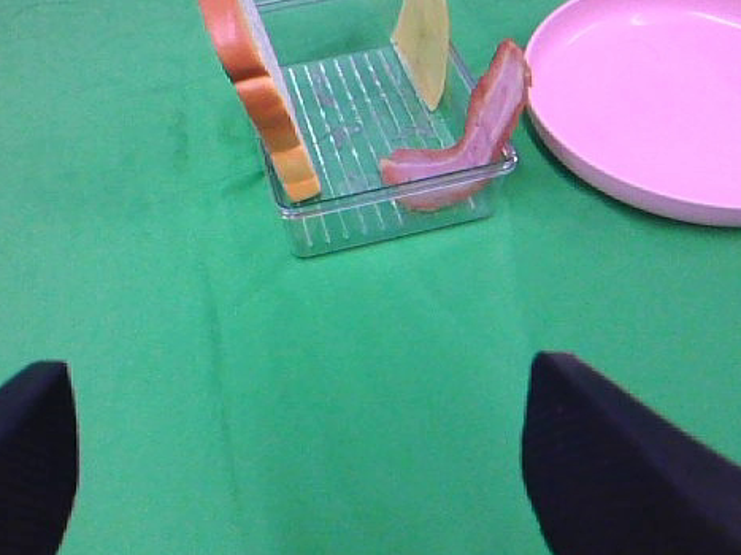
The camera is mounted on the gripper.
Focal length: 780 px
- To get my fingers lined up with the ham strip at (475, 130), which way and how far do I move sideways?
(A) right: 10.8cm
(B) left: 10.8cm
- A
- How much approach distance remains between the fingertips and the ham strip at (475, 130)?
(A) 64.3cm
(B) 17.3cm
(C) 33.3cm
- C
